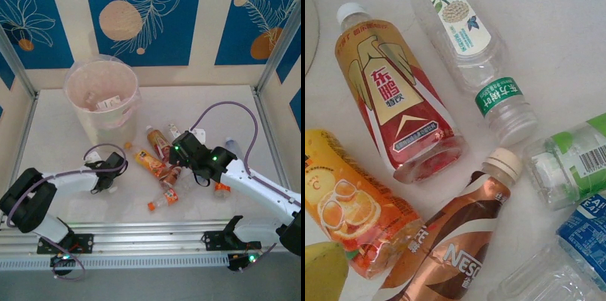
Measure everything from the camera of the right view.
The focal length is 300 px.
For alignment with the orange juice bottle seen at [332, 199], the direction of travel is left.
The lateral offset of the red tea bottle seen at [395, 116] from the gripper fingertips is 7.4 centimetres to the left.
